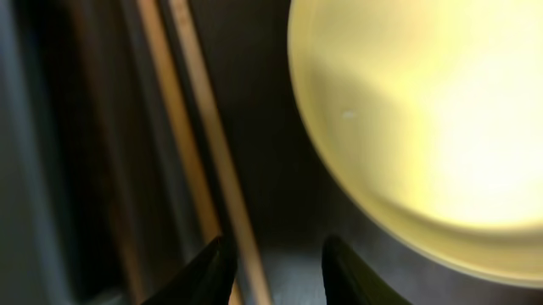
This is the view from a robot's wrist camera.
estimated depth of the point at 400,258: 0.123 meters
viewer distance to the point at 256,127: 0.128 meters
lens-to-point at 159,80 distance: 0.129 meters
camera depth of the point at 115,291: 0.121 meters
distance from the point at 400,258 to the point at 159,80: 0.138 meters
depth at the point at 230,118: 0.128 meters
